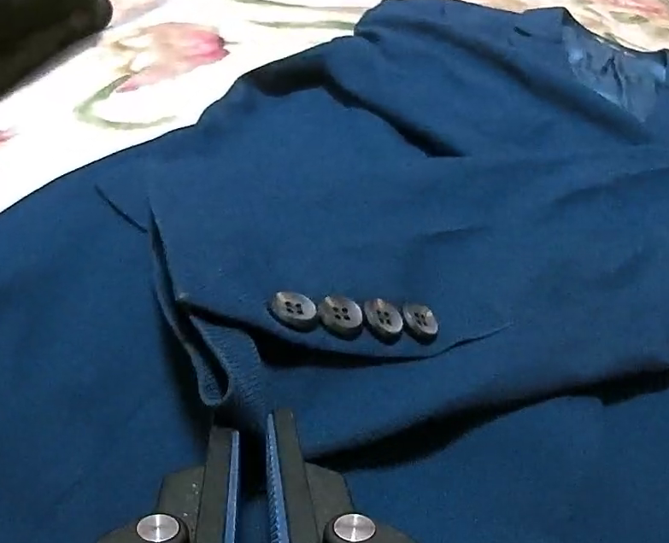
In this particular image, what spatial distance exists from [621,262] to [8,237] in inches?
10.55

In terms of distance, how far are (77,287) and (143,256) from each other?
0.030m

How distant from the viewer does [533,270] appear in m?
0.193

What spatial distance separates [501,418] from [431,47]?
29.5 cm

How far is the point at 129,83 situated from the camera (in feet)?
1.242

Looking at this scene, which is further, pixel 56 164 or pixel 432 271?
pixel 56 164

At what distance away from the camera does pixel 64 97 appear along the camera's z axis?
0.365 metres

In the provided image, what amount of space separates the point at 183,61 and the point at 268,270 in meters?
0.298

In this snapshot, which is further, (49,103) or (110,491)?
(49,103)

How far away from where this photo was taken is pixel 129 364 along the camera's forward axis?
0.168 metres

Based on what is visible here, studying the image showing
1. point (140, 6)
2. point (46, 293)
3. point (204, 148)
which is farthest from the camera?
point (140, 6)

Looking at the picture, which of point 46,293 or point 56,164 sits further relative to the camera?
point 56,164

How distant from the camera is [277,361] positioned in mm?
161

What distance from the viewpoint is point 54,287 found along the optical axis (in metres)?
0.187

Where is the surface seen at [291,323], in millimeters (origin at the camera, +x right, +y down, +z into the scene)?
(-13, 16, 162)

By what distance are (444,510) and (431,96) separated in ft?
0.838

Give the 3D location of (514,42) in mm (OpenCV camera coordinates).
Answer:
(175, -211, 439)

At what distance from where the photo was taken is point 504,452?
148 millimetres

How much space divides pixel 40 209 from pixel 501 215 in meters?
0.211

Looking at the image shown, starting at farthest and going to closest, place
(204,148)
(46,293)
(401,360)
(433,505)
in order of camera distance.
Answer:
(204,148) → (46,293) → (401,360) → (433,505)

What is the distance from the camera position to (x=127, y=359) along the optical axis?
16.9 centimetres

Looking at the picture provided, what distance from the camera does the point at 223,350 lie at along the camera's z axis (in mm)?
154

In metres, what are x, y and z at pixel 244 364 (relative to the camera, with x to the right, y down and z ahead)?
(-0.026, 0.028, 0.152)
